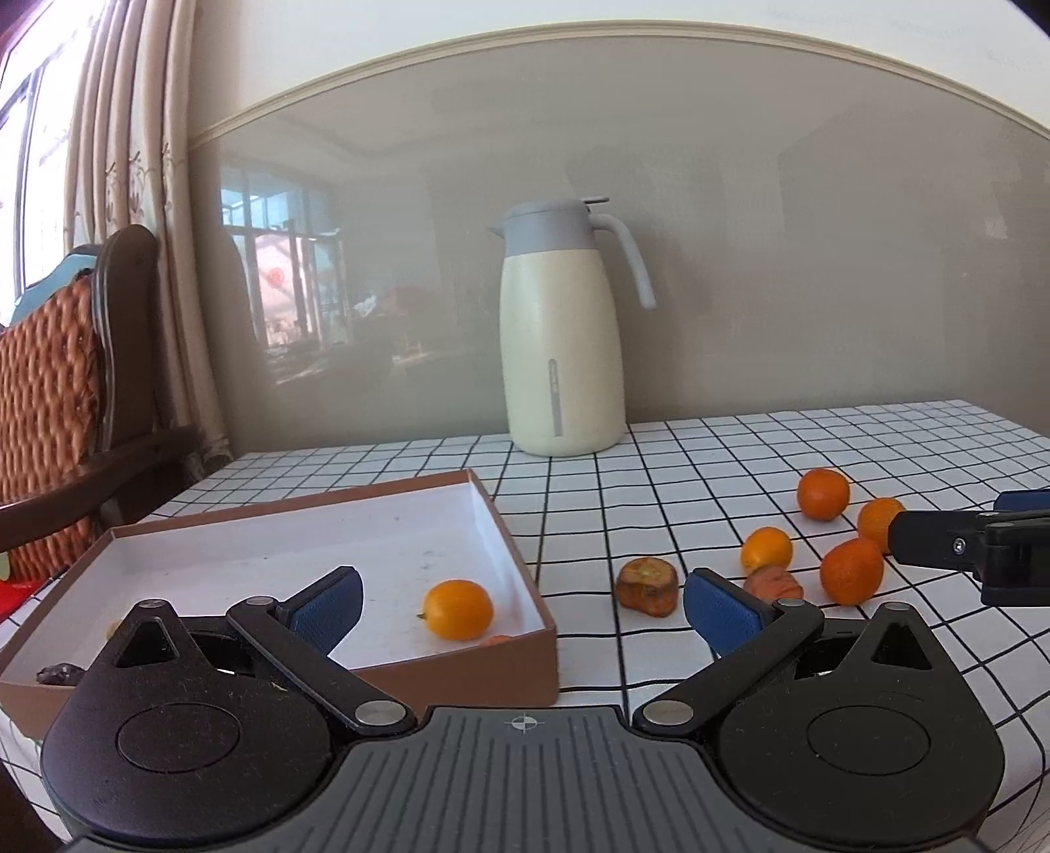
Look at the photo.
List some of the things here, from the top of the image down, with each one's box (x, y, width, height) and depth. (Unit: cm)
1. cream thermal jug: [492, 198, 164, 258], 48.6 cm
2. orange fruit: [797, 468, 53, 54], 30.5 cm
3. orange fruit: [857, 497, 48, 57], 25.9 cm
4. orange fruit: [740, 527, 53, 48], 26.0 cm
5. orange fruit: [820, 537, 64, 69], 21.5 cm
6. brown round pastry: [616, 557, 63, 60], 24.8 cm
7. brown round pastry: [743, 566, 62, 38], 22.3 cm
8. orange fruit: [420, 579, 74, 62], 23.6 cm

